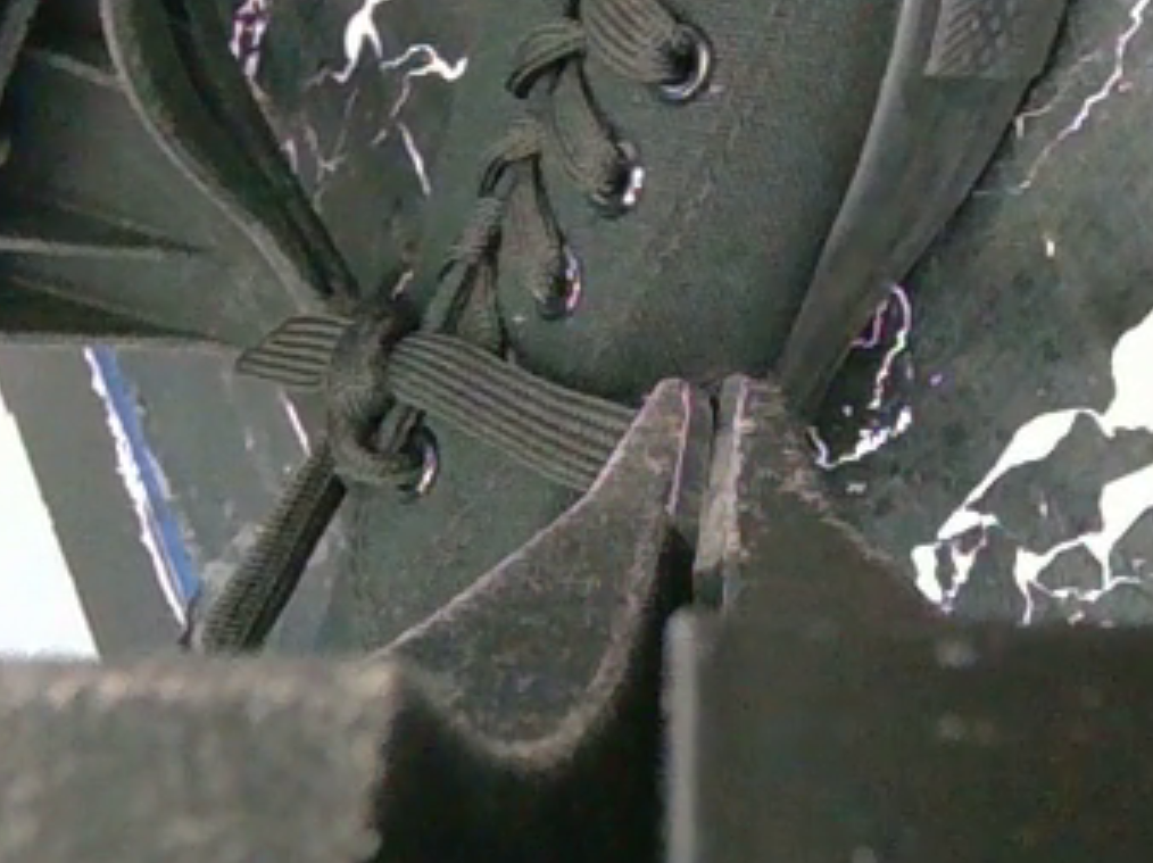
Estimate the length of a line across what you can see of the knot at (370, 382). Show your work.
Real size ≈ 2.4 cm
Edge pixels: (363, 307), (380, 487)
Size in the image = √((380 - 363)² + (487 - 307)²) = 181 px
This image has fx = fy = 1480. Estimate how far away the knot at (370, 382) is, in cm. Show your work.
Depth = focal length × real size / size in the image = 1480 × 2.4 / 181 = 19.6 cm
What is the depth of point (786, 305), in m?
0.186
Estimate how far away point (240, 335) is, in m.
0.284
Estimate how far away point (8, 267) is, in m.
0.262
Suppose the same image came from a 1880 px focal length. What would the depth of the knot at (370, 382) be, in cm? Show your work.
Depth = focal length × real size / size in the image = 1880 × 2.4 / 181 = 24.9 cm
